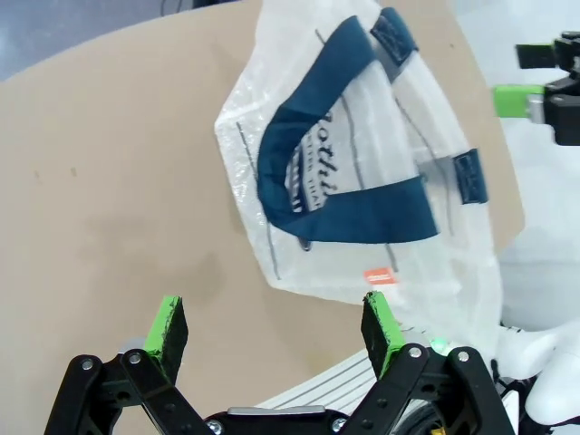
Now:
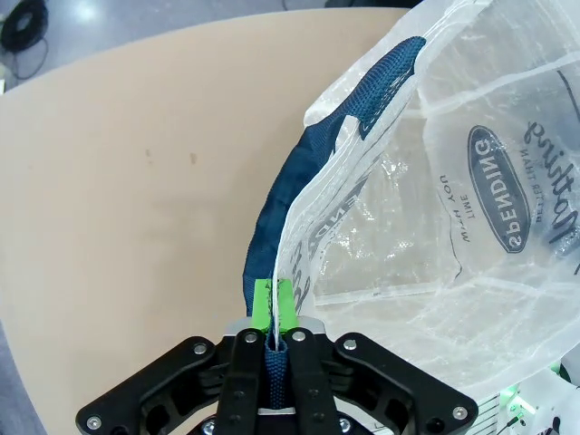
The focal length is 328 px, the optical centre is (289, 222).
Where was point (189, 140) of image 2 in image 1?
[69, 157]
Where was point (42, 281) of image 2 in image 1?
out of view
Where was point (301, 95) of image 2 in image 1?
[162, 97]
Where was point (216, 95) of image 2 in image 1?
[87, 111]
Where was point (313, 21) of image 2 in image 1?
[170, 26]
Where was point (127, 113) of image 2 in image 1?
[15, 142]
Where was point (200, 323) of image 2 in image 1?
[105, 323]
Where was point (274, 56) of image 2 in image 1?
[135, 66]
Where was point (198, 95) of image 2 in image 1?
[72, 114]
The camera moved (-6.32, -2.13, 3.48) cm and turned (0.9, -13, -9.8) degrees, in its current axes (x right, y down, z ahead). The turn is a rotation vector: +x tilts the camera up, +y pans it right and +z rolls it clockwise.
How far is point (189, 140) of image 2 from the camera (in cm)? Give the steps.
Same point in image 1: (69, 157)
Lens distortion: too large to triangulate
Estimated depth ≈ 38.4 cm
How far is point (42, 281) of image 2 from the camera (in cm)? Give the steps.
Same point in image 1: out of view, so can't triangulate
Estimated depth ≈ 36.0 cm
